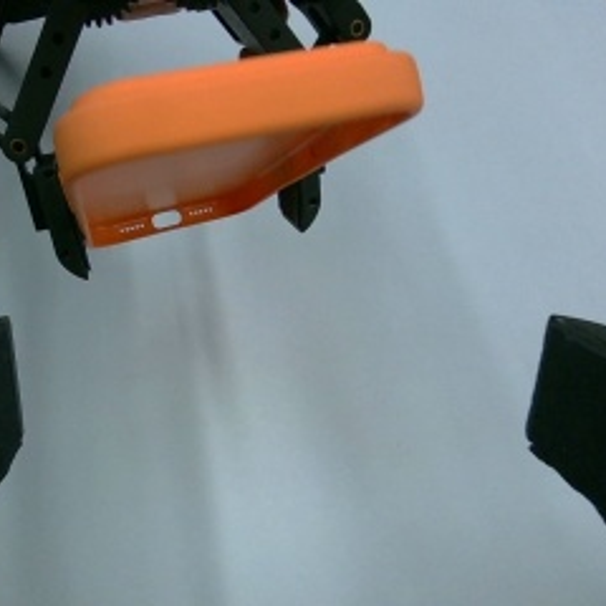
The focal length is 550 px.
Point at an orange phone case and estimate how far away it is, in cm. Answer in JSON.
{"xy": [183, 145], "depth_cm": 10.1}
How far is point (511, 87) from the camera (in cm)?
39.6
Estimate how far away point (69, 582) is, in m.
0.224
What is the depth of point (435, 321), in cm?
30.0
